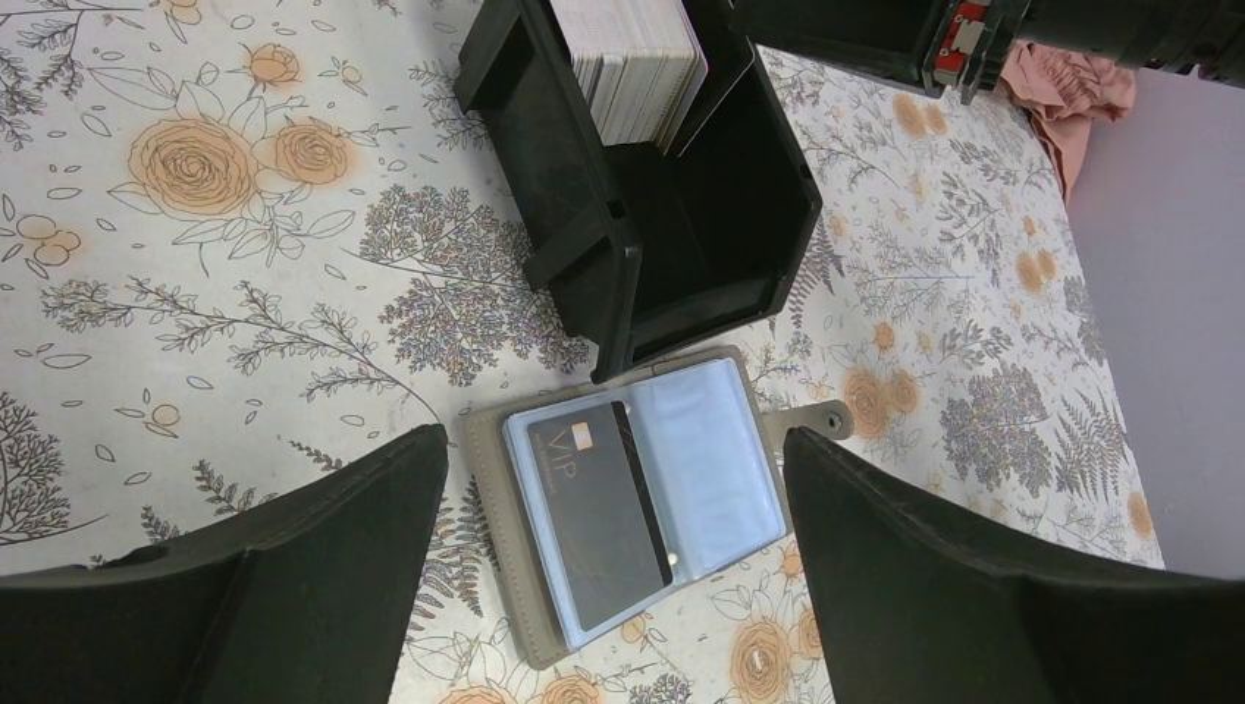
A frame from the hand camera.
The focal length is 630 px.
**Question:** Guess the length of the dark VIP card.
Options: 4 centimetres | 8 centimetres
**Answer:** 8 centimetres

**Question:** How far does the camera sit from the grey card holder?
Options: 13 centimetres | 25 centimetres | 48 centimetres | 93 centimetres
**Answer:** 25 centimetres

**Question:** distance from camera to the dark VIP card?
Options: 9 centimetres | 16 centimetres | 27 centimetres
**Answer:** 27 centimetres

